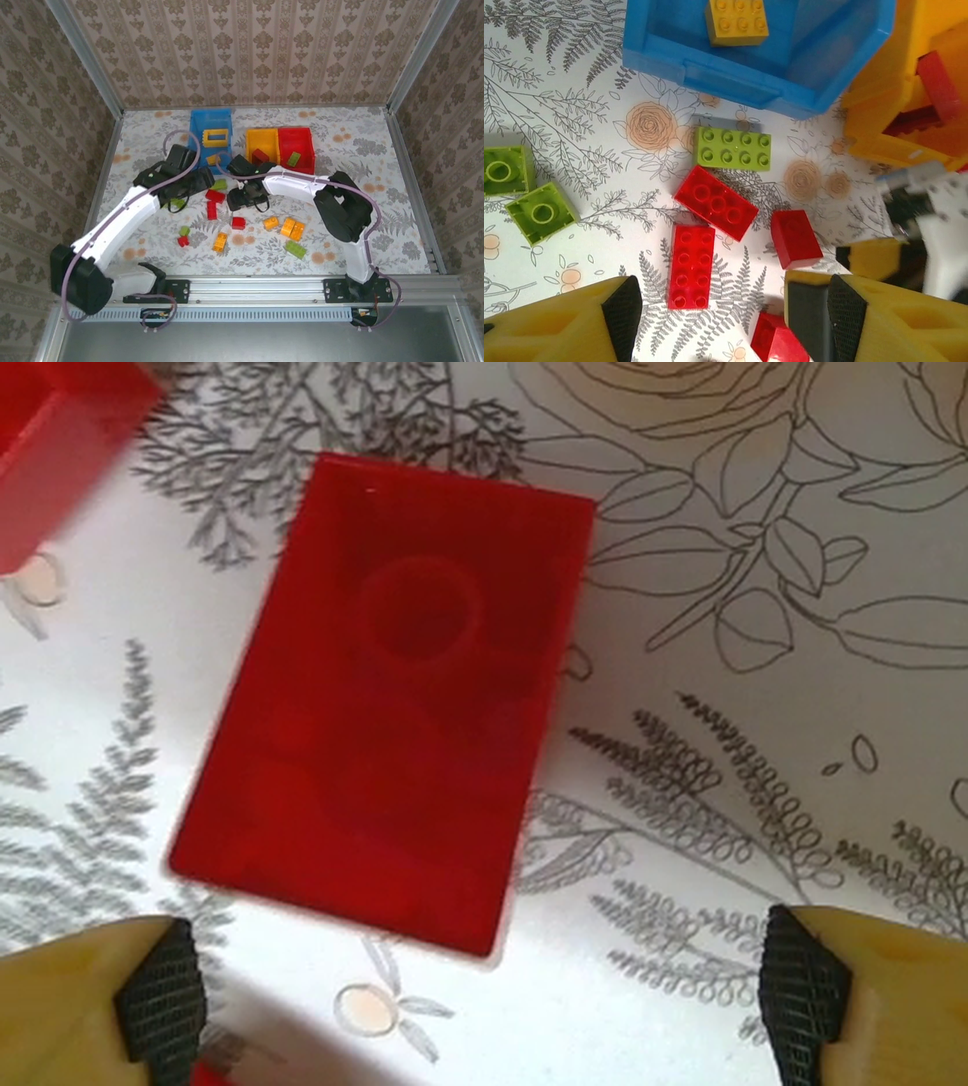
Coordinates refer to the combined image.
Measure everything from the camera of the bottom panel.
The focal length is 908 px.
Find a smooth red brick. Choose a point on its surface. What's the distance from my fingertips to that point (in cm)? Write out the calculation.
Where the fingertips would meet: pixel (481, 952), depth ≈ 9.3 cm
Smooth red brick: pixel (395, 690), depth ≈ 9.0 cm
Forward = object depth - fingertip depth = 9.0 - 9.3 = -0.3 cm
Right of the fingertips ≈ -0.9 cm
Down from the fingertips ≈ -2.7 cm
Distance = √(forward² + right² + down²) = √((-0.3)² + (-0.9)² + (-2.7)²) = 2.9 cm
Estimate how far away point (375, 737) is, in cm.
8.8
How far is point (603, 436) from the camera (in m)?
0.102
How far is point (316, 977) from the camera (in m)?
0.124
